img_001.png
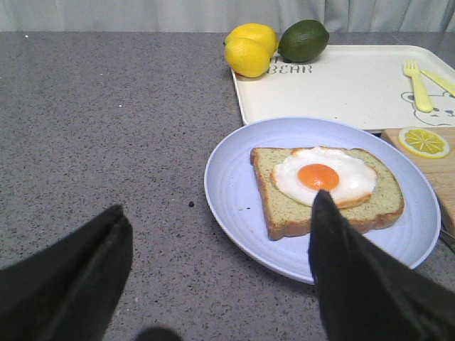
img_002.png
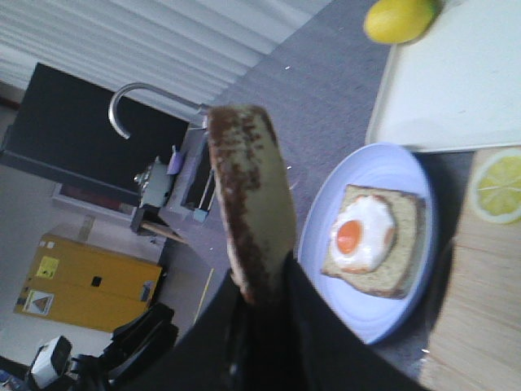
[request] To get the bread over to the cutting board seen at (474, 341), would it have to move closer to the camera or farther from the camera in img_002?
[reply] farther
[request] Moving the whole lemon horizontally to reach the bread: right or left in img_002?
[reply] left
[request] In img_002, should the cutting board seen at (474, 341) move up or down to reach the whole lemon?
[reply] up
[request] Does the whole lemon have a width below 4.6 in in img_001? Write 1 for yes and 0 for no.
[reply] 1
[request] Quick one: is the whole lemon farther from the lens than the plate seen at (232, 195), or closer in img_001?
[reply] farther
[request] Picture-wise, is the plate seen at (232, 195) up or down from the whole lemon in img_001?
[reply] down
